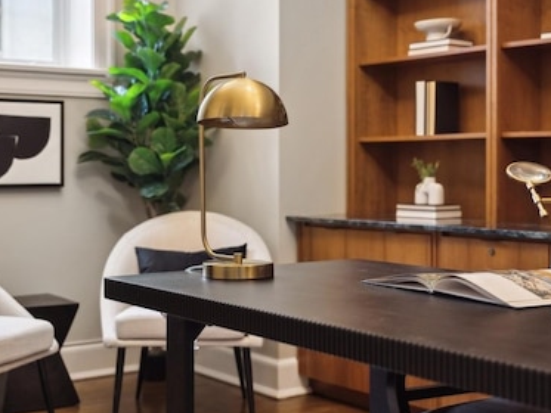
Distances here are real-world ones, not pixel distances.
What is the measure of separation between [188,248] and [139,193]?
2.00 feet

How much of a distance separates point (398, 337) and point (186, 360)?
0.75 meters

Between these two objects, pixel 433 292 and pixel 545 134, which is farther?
pixel 545 134

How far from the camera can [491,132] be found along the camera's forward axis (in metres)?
3.85

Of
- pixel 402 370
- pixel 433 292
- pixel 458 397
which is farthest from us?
pixel 458 397

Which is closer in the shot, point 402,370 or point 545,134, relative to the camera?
point 402,370

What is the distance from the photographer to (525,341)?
55.2 inches

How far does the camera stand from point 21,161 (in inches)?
173

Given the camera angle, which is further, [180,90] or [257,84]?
[180,90]

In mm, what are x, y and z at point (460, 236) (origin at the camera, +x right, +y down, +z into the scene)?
(679, 111, 3614)

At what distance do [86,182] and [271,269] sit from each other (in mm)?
2590

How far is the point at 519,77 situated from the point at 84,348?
2329 mm

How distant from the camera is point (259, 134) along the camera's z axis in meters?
4.41

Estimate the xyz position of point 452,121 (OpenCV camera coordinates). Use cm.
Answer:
(76, -36, 418)

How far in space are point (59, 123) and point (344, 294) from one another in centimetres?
288

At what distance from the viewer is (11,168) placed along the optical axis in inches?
171

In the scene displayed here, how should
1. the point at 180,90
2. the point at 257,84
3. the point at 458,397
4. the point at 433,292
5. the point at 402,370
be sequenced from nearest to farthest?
the point at 402,370, the point at 433,292, the point at 257,84, the point at 458,397, the point at 180,90

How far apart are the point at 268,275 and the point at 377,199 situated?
2434 millimetres

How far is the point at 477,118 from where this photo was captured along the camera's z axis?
4.19 m

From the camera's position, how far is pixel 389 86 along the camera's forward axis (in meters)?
4.59

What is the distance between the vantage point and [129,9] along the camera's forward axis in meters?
4.48

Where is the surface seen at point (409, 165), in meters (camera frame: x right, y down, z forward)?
(0.63, -0.19, 4.56)

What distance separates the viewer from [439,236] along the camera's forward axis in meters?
3.69
